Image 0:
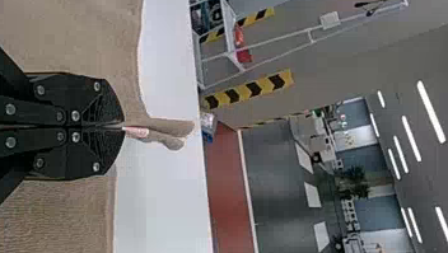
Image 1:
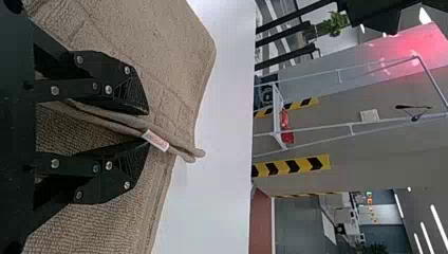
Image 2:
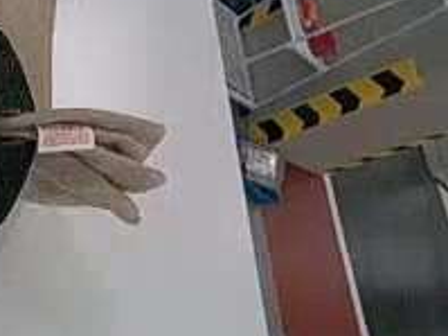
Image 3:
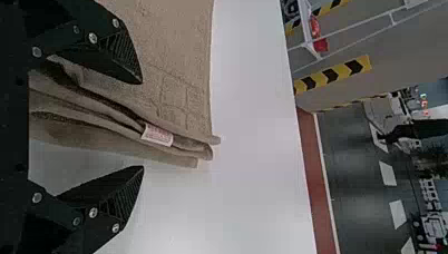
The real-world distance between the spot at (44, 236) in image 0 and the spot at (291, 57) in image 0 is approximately 6.9 ft.
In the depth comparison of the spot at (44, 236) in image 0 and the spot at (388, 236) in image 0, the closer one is the spot at (44, 236) in image 0.
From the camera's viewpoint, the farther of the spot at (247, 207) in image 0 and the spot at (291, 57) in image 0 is the spot at (247, 207) in image 0.
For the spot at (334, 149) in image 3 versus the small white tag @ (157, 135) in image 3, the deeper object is the spot at (334, 149) in image 3.
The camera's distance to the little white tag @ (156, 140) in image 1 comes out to 0.7 ft.
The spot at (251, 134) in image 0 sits 12.5 ft from the camera.
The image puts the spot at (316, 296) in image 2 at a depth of 8.5 ft.
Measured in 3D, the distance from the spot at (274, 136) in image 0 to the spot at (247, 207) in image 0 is 7.0 ft.
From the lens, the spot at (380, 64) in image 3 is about 6.0 ft away.
